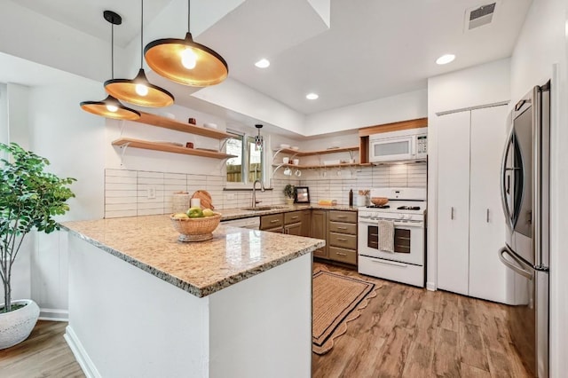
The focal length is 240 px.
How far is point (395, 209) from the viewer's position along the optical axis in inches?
120

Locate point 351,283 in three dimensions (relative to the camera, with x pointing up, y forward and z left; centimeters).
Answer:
(-117, 295, -83)

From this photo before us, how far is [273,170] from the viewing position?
13.5 ft

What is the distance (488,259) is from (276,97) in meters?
3.22

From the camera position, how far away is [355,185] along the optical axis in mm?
4039

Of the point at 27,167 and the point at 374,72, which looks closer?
the point at 27,167

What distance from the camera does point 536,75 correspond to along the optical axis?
5.39 feet

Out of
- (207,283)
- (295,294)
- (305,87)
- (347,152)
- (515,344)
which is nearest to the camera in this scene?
(207,283)

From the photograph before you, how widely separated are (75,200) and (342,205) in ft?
11.3

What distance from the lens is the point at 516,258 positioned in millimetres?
1636

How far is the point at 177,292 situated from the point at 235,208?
8.42ft

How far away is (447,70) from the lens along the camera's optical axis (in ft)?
8.71

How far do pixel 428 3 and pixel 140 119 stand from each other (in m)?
2.62

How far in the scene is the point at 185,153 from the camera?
280 centimetres

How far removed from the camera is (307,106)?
389 cm

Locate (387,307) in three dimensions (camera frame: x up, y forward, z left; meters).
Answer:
(-1.18, 2.36, -1.03)

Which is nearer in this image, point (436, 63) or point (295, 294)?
point (295, 294)

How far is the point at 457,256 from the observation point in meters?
2.64

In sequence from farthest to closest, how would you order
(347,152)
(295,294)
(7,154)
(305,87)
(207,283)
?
(347,152) → (305,87) → (7,154) → (295,294) → (207,283)

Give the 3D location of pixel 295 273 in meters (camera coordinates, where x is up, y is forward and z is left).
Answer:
(-0.42, 1.19, -0.06)

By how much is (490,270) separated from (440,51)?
7.43ft

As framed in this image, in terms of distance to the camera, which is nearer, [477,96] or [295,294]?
[295,294]

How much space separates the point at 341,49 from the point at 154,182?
235cm
